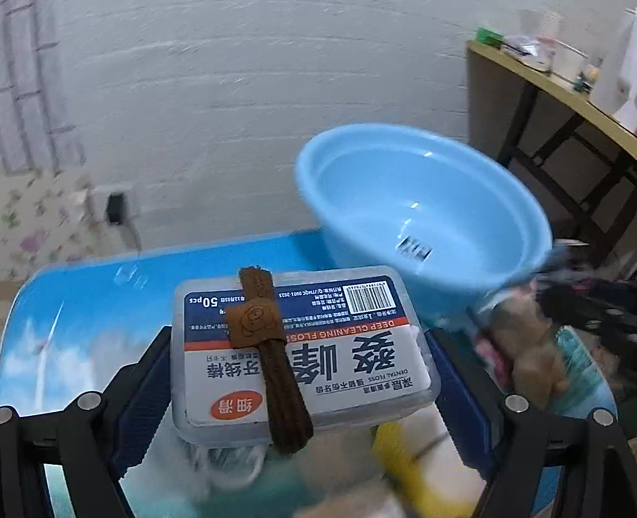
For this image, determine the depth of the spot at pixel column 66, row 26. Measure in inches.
Close to 15 in.
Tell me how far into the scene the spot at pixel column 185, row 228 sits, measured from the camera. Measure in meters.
It's 0.81 m away.
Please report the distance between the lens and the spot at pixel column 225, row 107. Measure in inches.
About 24 in.
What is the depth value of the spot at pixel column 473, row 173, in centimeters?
Its depth is about 37 cm.
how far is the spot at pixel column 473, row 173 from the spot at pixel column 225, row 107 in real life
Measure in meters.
Approximately 0.49 m.
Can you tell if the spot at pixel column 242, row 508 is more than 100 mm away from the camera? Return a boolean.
true
